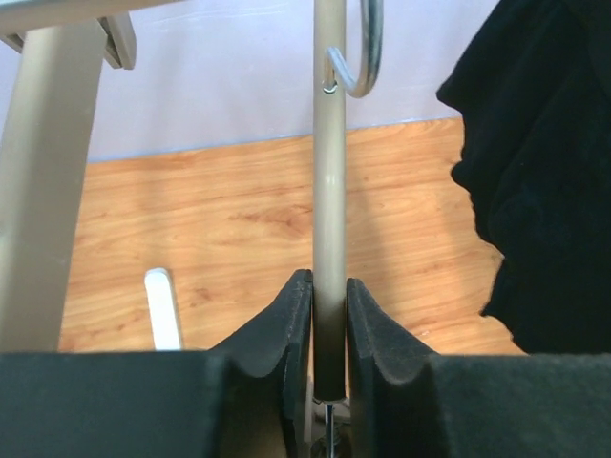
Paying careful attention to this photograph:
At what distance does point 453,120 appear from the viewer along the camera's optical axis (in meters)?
0.71

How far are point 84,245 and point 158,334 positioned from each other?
18.2 cm

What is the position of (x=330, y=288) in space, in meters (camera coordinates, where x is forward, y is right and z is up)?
(0.120, 0.007, -0.017)

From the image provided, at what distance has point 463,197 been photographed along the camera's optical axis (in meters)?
0.65

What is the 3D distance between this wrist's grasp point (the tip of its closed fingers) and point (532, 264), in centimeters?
22.9

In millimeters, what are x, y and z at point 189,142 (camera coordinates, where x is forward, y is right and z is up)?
(661, -181, 136)

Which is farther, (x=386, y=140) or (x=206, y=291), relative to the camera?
(x=386, y=140)

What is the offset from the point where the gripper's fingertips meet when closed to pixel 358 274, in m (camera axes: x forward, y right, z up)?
(0.442, 0.067, -0.045)

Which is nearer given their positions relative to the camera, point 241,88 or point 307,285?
point 307,285

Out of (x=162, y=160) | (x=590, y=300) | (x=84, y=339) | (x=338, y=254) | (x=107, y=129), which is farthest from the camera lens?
(x=162, y=160)

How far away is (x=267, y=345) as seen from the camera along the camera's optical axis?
8.5 centimetres

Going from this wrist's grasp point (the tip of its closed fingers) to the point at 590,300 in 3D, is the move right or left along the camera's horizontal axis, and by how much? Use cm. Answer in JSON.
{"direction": "right", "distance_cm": 18.4}

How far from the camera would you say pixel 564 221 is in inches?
10.76

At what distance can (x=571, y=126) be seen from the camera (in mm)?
259

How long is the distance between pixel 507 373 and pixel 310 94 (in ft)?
2.00

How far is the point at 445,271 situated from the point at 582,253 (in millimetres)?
334

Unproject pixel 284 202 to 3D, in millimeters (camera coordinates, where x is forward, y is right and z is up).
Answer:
(638, -32, 40)

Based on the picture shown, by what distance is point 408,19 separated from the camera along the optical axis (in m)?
0.51

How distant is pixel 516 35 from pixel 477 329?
38.9cm

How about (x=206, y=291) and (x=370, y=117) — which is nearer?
(x=206, y=291)

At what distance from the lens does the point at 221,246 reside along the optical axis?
60.8 centimetres

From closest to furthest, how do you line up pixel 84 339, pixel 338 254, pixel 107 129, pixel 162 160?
pixel 338 254 < pixel 84 339 < pixel 107 129 < pixel 162 160

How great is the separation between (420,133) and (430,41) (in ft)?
0.57

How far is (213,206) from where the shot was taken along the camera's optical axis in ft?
2.08

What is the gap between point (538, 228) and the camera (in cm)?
29.3

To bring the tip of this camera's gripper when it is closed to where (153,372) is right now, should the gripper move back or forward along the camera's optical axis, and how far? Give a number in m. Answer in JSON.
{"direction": "back", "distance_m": 0.114}

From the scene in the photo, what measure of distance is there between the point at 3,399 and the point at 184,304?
1.850ft
